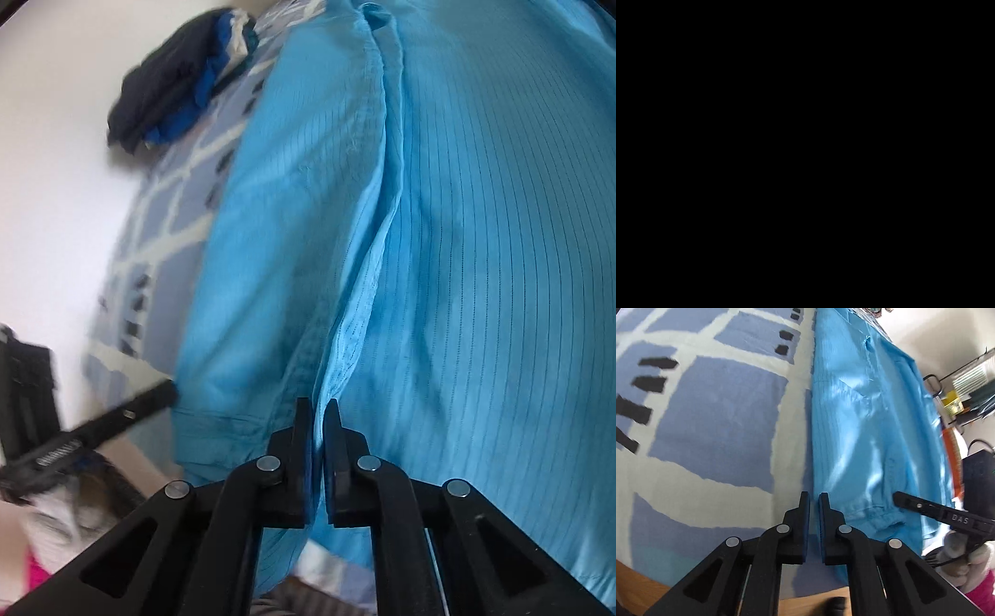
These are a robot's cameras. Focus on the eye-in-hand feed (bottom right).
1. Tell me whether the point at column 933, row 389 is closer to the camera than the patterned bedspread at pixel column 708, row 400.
No.
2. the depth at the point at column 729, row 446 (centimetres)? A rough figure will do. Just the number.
13
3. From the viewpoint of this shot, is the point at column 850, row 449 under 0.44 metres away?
Yes.
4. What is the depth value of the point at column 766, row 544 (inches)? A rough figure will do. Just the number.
3
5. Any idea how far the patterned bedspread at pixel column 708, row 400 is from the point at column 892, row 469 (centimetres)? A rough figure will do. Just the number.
24
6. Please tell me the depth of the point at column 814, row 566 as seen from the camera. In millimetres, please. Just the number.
131
